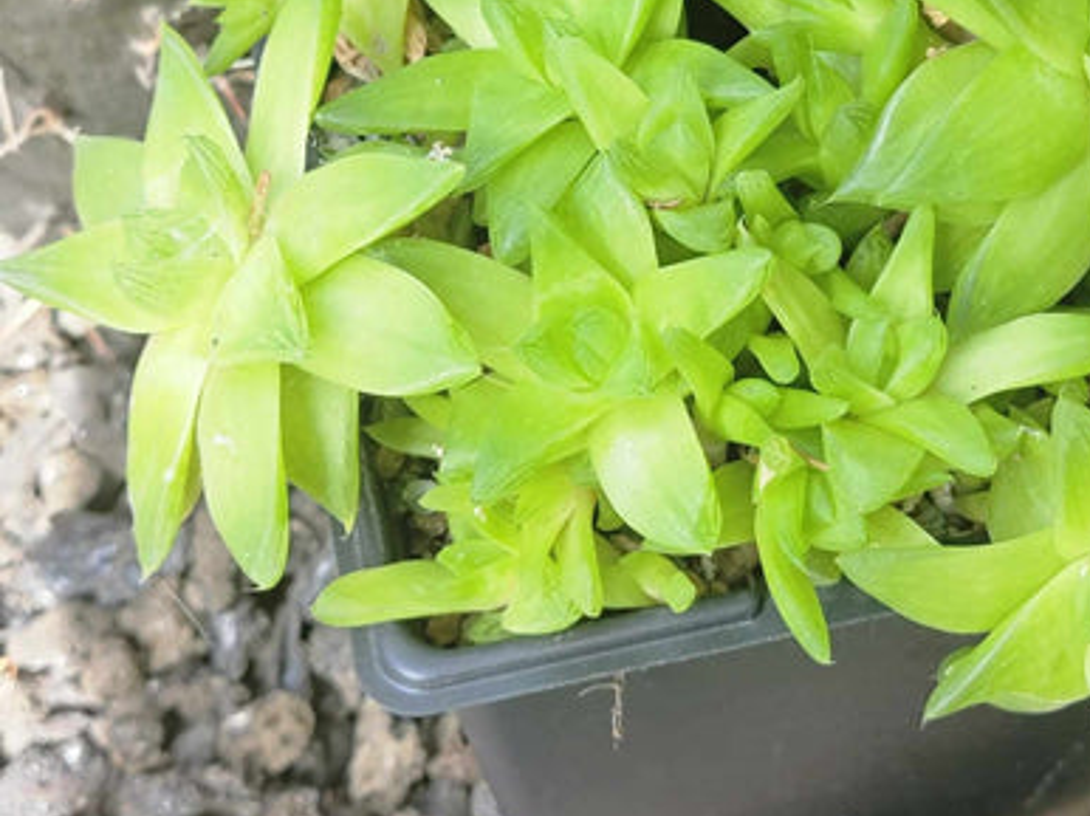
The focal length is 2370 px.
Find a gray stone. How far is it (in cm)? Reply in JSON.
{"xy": [385, 760], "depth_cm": 31.6}
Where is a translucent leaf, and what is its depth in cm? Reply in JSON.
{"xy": [165, 439], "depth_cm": 22.4}
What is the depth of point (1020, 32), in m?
0.22
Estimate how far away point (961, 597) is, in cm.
21.7
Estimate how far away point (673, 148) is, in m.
0.22
